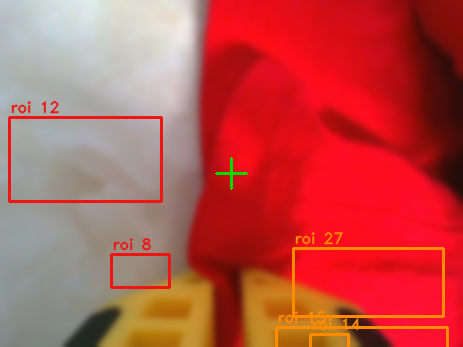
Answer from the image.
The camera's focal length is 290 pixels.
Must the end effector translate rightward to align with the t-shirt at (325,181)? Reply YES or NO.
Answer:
YES
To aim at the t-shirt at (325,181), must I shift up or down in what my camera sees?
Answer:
Up
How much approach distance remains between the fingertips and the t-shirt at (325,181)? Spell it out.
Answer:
Two centimetres
